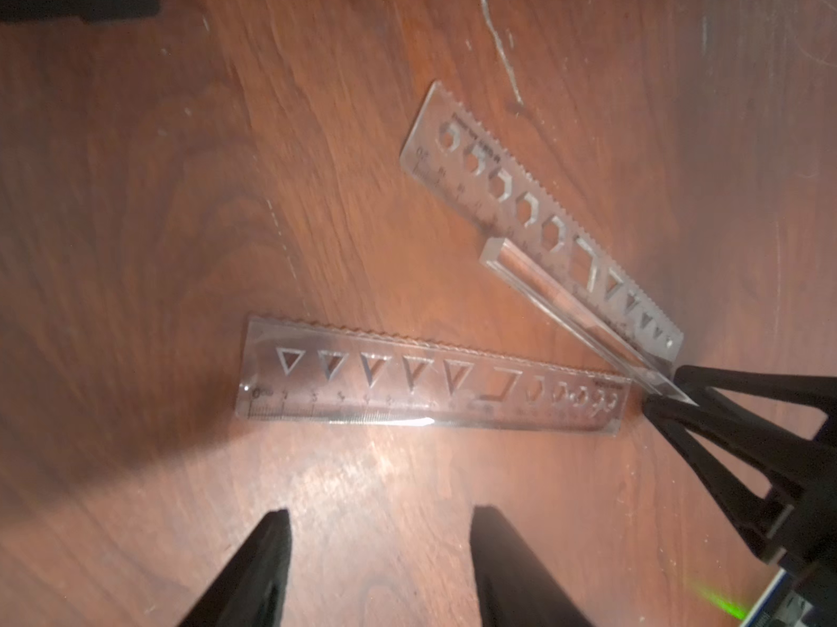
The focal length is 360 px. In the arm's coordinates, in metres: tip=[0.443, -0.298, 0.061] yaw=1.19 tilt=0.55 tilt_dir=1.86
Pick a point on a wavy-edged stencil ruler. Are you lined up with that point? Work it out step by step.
Wavy-edged stencil ruler: pixel (319, 374)
Going straight down, the gripper lands at: (337, 445)
Gap right in the image ≈ -0.006 m
Gap up in the image ≈ 0.027 m
Image right, in the arm's axes = (cos(yaw), sin(yaw)) = (cos(1.19), sin(1.19)) = (0.372, 0.928)
Image up, in the arm's axes = (-sin(yaw), cos(yaw)) = (-0.928, 0.372)
Move = gap right · image right + gap up · image up = -0.006 · (0.372, 0.928) + 0.027 · (-0.928, 0.372) = (-0.027, 0.004) m
New position = tip + move = (0.443, -0.298) + (-0.027, 0.004) = (0.416, -0.294) m
Distance to move = √((-0.027)² + 0.004²) = 0.027 m
Lined up (within 0.02 m)? 0.027 ≥ 0.02, so no
